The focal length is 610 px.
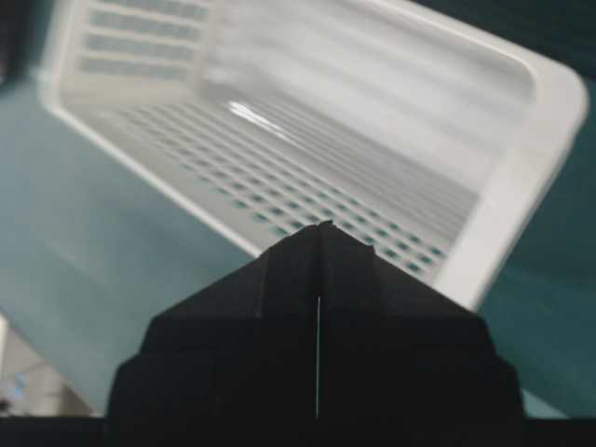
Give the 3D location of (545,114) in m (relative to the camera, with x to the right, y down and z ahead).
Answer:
(0.092, -0.043, 0.222)

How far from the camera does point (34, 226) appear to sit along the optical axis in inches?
24.34

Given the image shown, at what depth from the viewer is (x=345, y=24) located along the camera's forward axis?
38.8 cm

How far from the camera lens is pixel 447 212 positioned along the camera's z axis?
0.371 meters

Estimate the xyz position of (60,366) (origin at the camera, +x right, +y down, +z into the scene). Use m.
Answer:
(-0.245, 0.141, 0.634)

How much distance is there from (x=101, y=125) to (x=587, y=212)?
289mm

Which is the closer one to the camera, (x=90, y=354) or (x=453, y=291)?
(x=453, y=291)

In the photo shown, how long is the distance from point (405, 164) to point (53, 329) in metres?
0.430

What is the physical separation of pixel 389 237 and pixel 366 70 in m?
0.110

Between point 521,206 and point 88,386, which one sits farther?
point 88,386

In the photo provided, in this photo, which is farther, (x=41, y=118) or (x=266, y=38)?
(x=41, y=118)

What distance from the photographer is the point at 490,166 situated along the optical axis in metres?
0.352

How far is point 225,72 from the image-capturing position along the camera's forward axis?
0.449 meters

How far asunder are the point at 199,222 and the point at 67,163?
0.563 ft

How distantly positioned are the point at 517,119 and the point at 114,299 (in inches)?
15.44

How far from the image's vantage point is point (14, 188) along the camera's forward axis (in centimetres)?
62.9

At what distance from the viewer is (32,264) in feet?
2.076

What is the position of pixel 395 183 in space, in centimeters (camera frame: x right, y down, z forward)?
(6.5, -3.1, 38.7)

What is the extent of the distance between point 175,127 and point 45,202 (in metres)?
0.259

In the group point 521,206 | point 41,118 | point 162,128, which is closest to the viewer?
point 521,206

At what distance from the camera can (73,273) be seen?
1.954 feet

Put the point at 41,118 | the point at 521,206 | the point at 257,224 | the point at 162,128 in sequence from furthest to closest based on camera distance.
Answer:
the point at 41,118, the point at 162,128, the point at 257,224, the point at 521,206

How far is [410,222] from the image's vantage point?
1.252 ft
